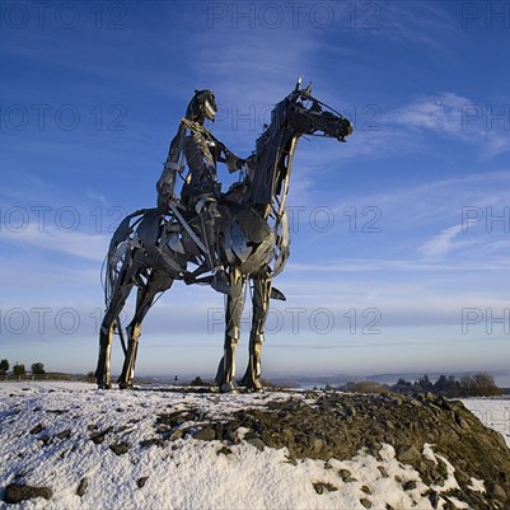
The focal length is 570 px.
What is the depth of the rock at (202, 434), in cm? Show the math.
Edge pixels: (192, 434), (215, 437)
Real size ~ 32.3 cm
Size in pixels = sqrt((215 - 192)**2 + (437 - 434)**2) = 23 px
Depth = focal length * real size / size in pixels = 570 * 32.3 / 23 = 800.5 cm
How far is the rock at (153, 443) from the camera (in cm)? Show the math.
Edge pixels: (139, 443), (164, 442)
Real size ~ 35.2 cm
Size in pixels = sqrt((164 - 139)**2 + (443 - 442)**2) = 25 px
Depth = focal length * real size / size in pixels = 570 * 35.2 / 25 = 802.6 cm
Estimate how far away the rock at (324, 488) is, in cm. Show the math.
Edge pixels: (315, 492), (336, 487)
Real size ~ 28.7 cm
Size in pixels = sqrt((336 - 315)**2 + (492 - 487)**2) = 22 px
Depth = focal length * real size / size in pixels = 570 * 28.7 / 22 = 743.6 cm
